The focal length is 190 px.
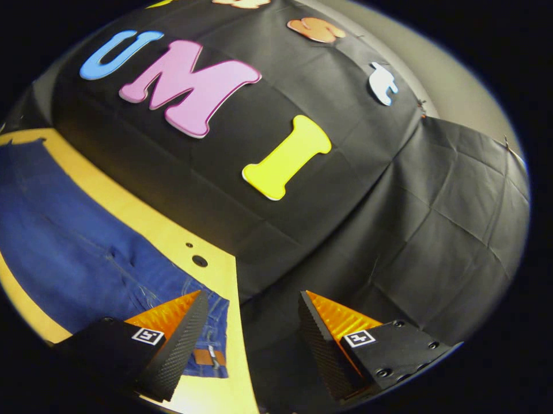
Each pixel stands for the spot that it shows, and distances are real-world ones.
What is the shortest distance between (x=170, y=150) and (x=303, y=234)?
1.857ft

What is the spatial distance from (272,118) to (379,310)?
872mm

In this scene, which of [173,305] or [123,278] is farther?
[123,278]

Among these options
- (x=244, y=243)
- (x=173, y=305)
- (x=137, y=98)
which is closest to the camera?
(x=173, y=305)

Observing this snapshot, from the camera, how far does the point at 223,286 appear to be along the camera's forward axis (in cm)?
48.5

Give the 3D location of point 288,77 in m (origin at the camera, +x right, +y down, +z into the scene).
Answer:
(0.052, -0.429, 0.416)

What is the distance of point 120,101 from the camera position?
0.310m

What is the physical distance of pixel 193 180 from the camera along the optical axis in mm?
512

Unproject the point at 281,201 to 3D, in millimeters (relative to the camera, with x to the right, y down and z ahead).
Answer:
(18, -20, 592)

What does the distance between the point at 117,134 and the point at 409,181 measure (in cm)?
112.9

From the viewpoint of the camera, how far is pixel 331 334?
7.0 centimetres

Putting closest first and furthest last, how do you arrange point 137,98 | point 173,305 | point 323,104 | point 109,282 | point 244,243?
point 173,305 < point 109,282 < point 137,98 < point 323,104 < point 244,243

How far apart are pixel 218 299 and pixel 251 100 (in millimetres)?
605

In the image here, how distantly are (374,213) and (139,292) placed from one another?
0.828 metres

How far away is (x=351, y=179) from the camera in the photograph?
2.069 feet

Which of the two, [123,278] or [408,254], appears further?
[408,254]

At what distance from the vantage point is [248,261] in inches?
28.58

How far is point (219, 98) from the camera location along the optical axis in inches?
15.38

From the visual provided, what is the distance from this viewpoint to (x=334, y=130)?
0.532m

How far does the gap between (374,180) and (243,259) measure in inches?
25.72

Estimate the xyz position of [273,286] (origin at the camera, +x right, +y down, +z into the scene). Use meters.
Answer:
(-0.006, 0.430, 0.804)

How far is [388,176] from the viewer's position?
0.688 meters

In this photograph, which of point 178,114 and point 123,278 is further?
point 178,114
